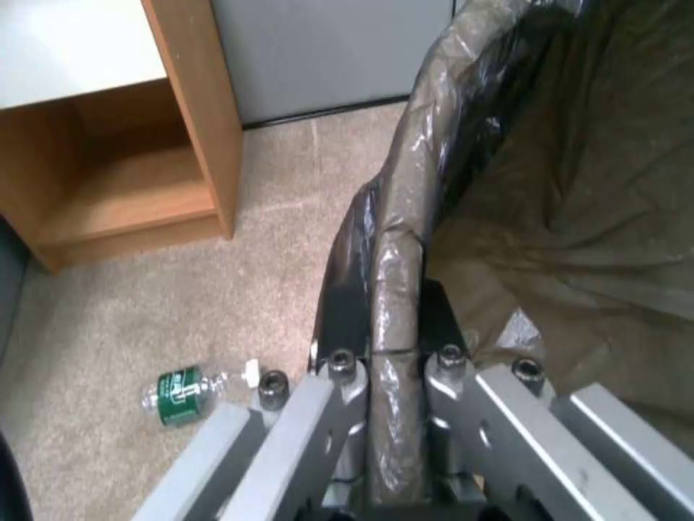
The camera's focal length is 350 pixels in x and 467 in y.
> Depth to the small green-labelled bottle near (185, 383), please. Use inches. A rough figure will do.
22
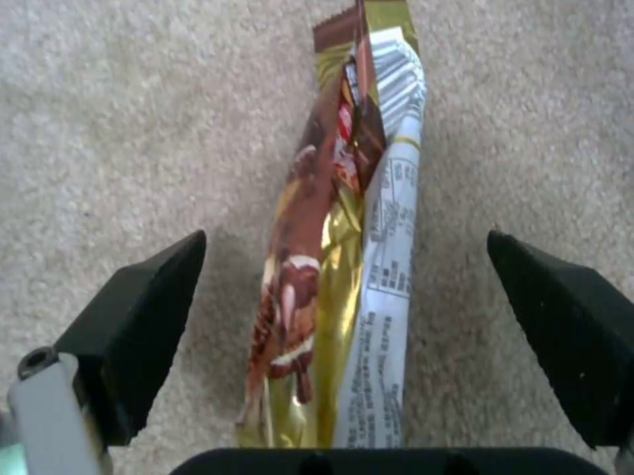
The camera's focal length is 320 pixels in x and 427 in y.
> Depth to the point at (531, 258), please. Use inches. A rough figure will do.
4
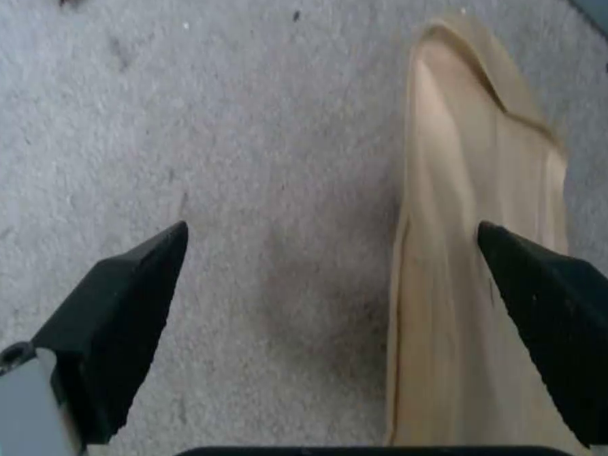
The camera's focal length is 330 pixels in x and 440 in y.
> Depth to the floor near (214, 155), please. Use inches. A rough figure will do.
8
